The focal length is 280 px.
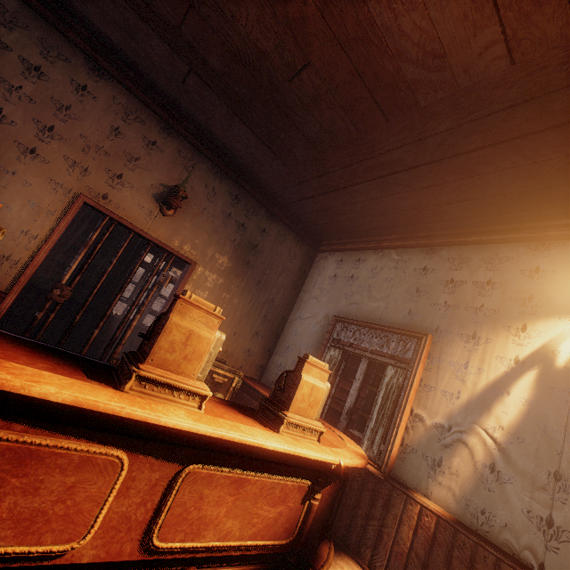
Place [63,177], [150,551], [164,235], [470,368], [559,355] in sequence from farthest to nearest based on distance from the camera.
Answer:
[164,235]
[63,177]
[470,368]
[559,355]
[150,551]

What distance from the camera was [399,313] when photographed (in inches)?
153

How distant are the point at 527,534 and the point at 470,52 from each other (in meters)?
3.62

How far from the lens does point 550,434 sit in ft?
7.72

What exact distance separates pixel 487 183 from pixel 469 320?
57.8 inches

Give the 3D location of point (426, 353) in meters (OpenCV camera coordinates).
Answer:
(1.65, 0.80, 3.33)

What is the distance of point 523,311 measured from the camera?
2898mm

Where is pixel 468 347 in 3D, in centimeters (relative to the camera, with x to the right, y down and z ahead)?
(199, 68, 309)

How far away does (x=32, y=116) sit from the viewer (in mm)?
3217

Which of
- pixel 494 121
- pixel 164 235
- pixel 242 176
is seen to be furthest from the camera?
pixel 242 176

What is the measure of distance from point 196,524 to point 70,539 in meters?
0.60

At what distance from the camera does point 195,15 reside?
104 inches

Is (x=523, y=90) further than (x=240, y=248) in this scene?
No

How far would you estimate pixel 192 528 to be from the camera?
1566 millimetres

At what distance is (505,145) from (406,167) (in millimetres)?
905

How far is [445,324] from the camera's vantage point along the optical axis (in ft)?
11.1

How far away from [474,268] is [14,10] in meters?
5.93

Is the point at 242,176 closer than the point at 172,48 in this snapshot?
No

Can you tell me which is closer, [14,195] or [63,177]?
[14,195]

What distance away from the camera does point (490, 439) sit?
2.60m

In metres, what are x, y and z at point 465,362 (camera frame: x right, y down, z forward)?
(1.93, 0.82, 3.04)

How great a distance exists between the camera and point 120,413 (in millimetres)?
1241

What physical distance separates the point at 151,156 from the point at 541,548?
18.4 feet
